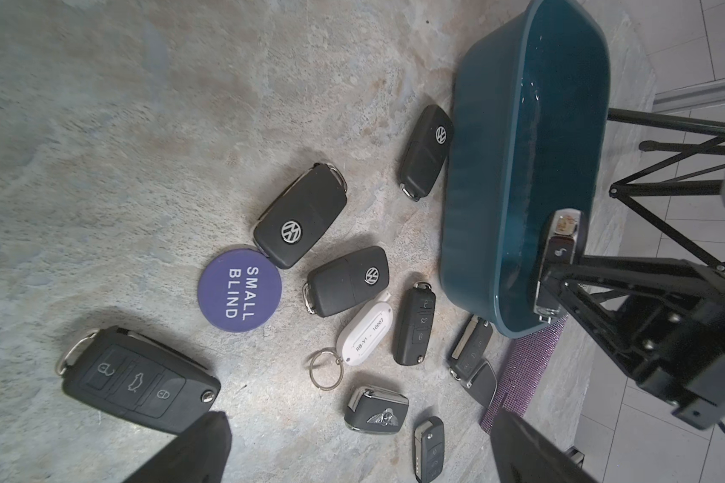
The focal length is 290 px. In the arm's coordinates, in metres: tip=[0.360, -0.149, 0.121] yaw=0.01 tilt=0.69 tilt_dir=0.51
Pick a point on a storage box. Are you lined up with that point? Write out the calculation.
Storage box: pixel (477, 177)
Where the gripper would land if it went straight down: (264, 322)
Offset right in the picture ≈ 0.157 m
Offset up in the picture ≈ 0.088 m
Picture right, in the arm's axes = (cos(yaw), sin(yaw)) = (cos(0.01), sin(0.01)) = (1.000, 0.010)
Picture up, in the arm's axes = (-sin(yaw), cos(yaw)) = (-0.010, 1.000)
Move = offset right * picture right + offset up * picture up = 0.157 * (1.000, 0.010) + 0.088 * (-0.010, 1.000) = (0.156, 0.090) m
Goal = tip + move = (0.360, -0.149) + (0.156, 0.090) = (0.516, -0.059) m
Distance to move = sqrt(0.156^2 + 0.090^2) = 0.180 m
Lined up (within 0.02 m)? 0.180 >= 0.02, so no
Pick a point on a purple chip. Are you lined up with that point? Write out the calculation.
Purple chip: pixel (239, 287)
Where the gripper would land if it went straight down: (264, 322)
Offset right in the picture ≈ -0.014 m
Offset up in the picture ≈ 0.023 m
Picture right, in the arm's axes = (cos(yaw), sin(yaw)) = (cos(0.01), sin(0.01)) = (1.000, 0.010)
Picture up, in the arm's axes = (-sin(yaw), cos(yaw)) = (-0.010, 1.000)
Move = offset right * picture right + offset up * picture up = -0.014 * (1.000, 0.010) + 0.023 * (-0.010, 1.000) = (-0.014, 0.023) m
Goal = tip + move = (0.360, -0.149) + (-0.014, 0.023) = (0.346, -0.126) m
Distance to move = sqrt((-0.014)^2 + 0.023^2) = 0.027 m
Lined up (within 0.02 m)? 0.027 >= 0.02, so no
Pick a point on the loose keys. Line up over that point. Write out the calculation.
Loose keys: pixel (299, 218)
Where the gripper would land if it went straight down: (264, 322)
Offset right in the picture ≈ 0.019 m
Offset up in the picture ≈ 0.061 m
Picture right, in the arm's axes = (cos(yaw), sin(yaw)) = (cos(0.01), sin(0.01)) = (1.000, 0.010)
Picture up, in the arm's axes = (-sin(yaw), cos(yaw)) = (-0.010, 1.000)
Move = offset right * picture right + offset up * picture up = 0.019 * (1.000, 0.010) + 0.061 * (-0.010, 1.000) = (0.018, 0.061) m
Goal = tip + move = (0.360, -0.149) + (0.018, 0.061) = (0.378, -0.088) m
Distance to move = sqrt(0.018^2 + 0.061^2) = 0.064 m
Lined up to begin with (within 0.02 m)? 0.064 >= 0.02, so no
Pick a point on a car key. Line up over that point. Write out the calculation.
Car key: pixel (558, 257)
Where the gripper would land if it went straight down: (264, 322)
Offset right in the picture ≈ 0.218 m
Offset up in the picture ≈ 0.029 m
Picture right, in the arm's axes = (cos(yaw), sin(yaw)) = (cos(0.01), sin(0.01)) = (1.000, 0.010)
Picture up, in the arm's axes = (-sin(yaw), cos(yaw)) = (-0.010, 1.000)
Move = offset right * picture right + offset up * picture up = 0.218 * (1.000, 0.010) + 0.029 * (-0.010, 1.000) = (0.218, 0.031) m
Goal = tip + move = (0.360, -0.149) + (0.218, 0.031) = (0.578, -0.118) m
Distance to move = sqrt(0.218^2 + 0.031^2) = 0.220 m
Lined up to begin with (within 0.02 m)? 0.220 >= 0.02, so no
